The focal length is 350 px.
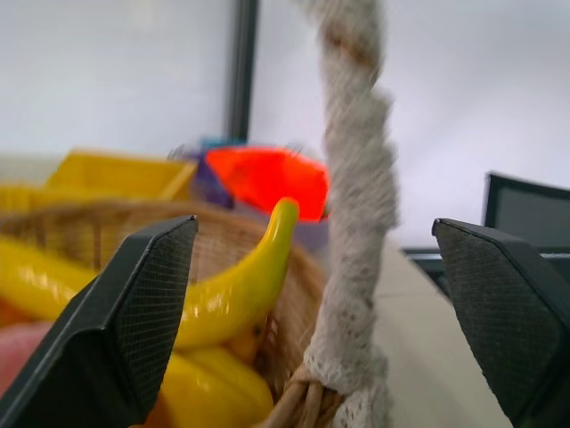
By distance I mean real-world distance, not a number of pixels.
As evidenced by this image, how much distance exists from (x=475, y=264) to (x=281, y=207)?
5.78 inches

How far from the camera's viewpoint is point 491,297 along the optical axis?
0.242 ft

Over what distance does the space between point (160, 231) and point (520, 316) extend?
0.247 ft

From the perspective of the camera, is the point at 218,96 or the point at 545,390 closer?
the point at 545,390

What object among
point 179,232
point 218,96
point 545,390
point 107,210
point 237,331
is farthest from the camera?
point 218,96

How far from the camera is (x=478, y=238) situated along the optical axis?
79 millimetres

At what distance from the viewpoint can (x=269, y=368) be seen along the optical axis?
0.736ft

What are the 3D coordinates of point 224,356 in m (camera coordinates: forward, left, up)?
(0.180, 0.028, -0.073)

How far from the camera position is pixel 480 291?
78 millimetres

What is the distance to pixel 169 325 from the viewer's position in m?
0.080

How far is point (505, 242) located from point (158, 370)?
7.8 centimetres

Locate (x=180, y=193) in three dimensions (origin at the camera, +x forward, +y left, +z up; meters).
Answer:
(0.382, 0.107, 0.022)

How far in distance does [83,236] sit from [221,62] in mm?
631

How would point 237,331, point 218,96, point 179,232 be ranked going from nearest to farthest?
point 179,232 < point 237,331 < point 218,96

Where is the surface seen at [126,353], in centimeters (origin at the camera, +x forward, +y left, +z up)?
(6.1, 2.7, -2.4)

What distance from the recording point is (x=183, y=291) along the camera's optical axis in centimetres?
9.1

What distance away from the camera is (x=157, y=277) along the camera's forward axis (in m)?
0.073

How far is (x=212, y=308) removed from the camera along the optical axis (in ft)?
0.598

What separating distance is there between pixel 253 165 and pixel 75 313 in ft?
1.107

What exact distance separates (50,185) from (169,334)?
38.5 cm

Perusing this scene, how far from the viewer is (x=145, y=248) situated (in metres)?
0.071

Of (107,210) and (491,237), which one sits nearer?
(491,237)
